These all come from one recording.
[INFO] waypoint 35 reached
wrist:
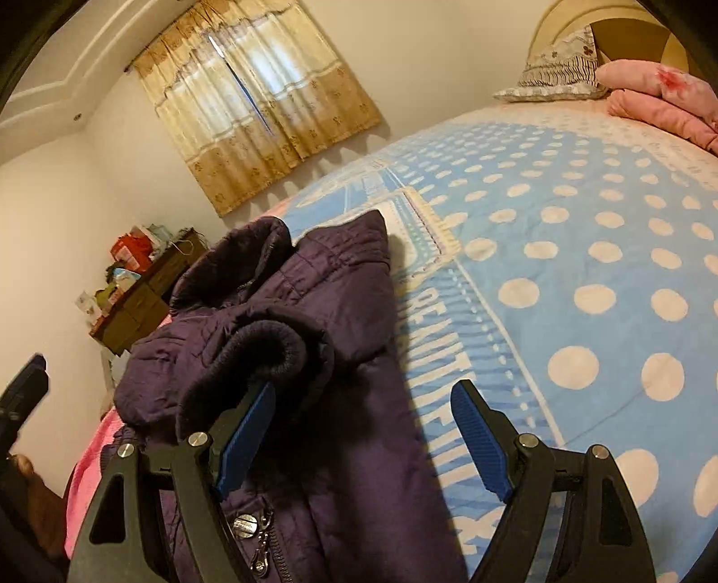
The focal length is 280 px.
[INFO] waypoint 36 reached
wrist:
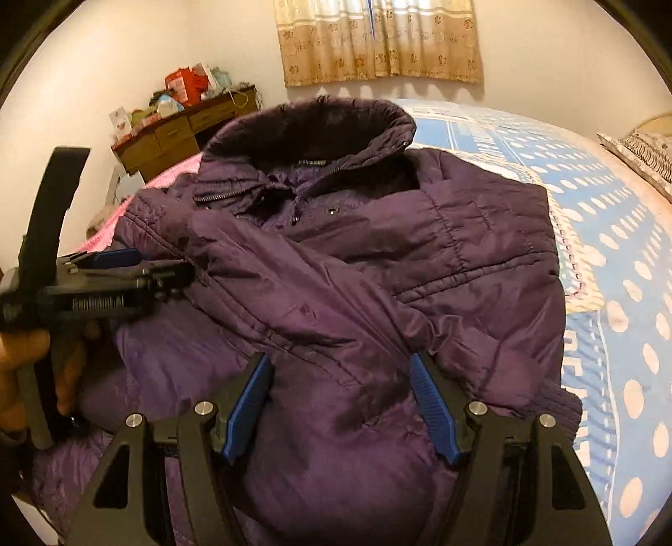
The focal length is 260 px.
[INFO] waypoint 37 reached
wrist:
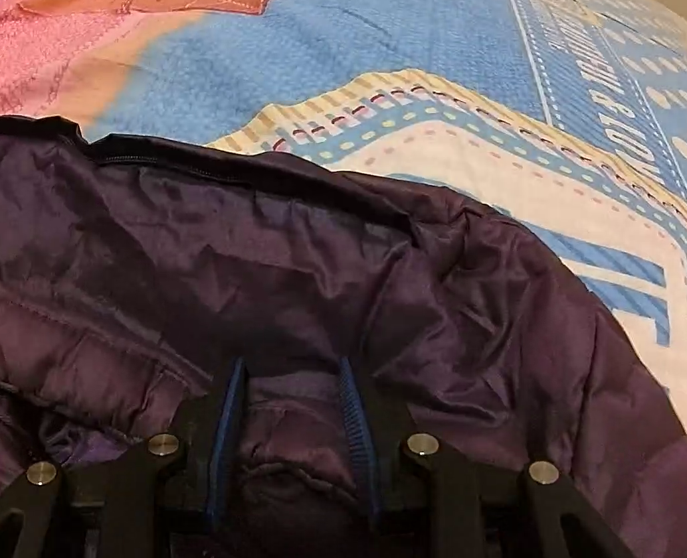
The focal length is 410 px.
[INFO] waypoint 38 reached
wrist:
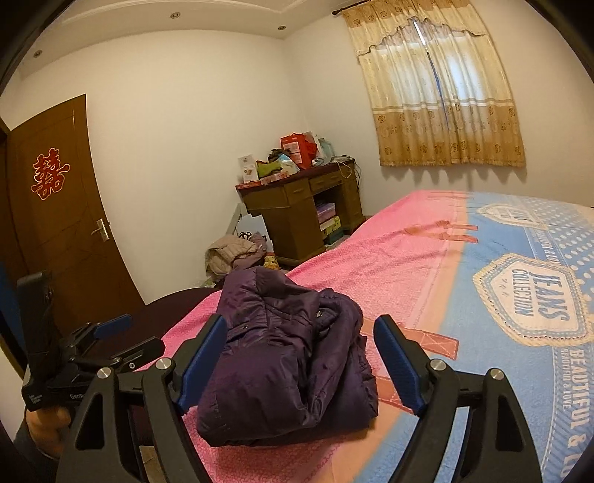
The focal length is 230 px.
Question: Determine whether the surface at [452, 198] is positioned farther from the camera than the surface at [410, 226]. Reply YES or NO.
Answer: YES

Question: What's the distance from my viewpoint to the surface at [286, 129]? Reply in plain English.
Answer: 211.9cm from the camera.

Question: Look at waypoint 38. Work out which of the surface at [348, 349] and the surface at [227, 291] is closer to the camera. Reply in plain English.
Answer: The closer one is the surface at [348, 349].

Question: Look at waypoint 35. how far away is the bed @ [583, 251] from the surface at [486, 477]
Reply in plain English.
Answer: 18.6cm

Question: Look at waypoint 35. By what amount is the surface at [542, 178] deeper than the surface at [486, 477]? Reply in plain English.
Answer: About 20.7cm.

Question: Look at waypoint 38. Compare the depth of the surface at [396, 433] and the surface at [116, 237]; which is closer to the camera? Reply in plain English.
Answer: Closer: the surface at [396, 433]

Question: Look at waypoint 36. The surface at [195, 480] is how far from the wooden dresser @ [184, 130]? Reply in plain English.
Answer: 175.7cm

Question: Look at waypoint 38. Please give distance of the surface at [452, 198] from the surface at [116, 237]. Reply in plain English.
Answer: I get 201.1cm.

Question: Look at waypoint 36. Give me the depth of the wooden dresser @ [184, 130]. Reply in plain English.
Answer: Somewhere near 115.8cm.

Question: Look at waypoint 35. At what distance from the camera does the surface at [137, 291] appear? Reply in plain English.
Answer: It's 131.7cm away.

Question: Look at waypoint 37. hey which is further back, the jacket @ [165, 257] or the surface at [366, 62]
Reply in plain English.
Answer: The surface at [366, 62] is deeper.

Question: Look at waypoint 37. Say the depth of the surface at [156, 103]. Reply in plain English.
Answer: 18.6cm, roughly.

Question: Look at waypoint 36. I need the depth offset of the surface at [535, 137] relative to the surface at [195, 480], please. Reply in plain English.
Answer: The gap is 38.8cm.

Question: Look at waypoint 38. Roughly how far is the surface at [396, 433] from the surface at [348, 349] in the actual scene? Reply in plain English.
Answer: It comes to 12.3cm.

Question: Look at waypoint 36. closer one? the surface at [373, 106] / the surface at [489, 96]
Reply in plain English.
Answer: Should be the surface at [373, 106].

